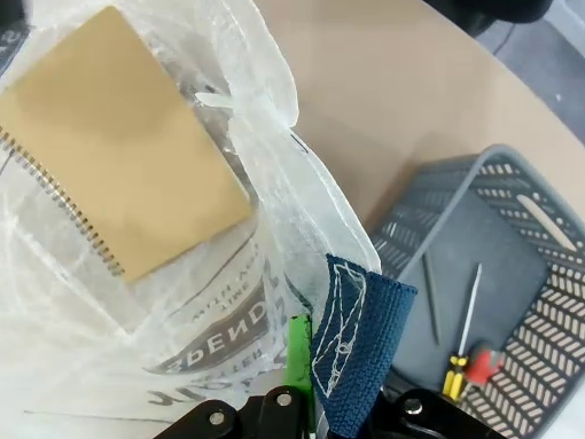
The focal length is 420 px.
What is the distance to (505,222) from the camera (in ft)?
1.202

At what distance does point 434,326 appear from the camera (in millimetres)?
372

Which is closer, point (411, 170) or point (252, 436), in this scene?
point (252, 436)

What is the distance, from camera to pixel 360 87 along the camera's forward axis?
1.219 ft

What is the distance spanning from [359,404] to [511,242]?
1.126ft

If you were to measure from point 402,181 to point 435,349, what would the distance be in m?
0.162

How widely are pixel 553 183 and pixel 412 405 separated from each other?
1.266 feet

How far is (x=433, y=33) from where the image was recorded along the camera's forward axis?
14.45 inches

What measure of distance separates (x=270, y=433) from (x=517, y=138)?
1.293 ft

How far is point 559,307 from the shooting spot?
327mm

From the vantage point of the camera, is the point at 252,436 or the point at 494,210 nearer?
the point at 252,436

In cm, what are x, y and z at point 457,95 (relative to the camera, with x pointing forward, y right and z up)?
(37.2, 15.9, 12.1)

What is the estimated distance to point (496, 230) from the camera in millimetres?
367

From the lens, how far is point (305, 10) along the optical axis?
0.365 meters

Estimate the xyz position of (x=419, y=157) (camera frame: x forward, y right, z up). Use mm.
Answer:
(375, 118, 58)

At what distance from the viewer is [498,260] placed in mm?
369

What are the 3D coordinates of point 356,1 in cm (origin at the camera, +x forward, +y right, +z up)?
(36.4, 6.3, 21.1)

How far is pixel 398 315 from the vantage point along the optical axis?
3.74 inches

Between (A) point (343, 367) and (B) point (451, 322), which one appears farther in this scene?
(B) point (451, 322)

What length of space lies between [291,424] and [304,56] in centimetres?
34.5

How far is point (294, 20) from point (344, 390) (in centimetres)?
35.7
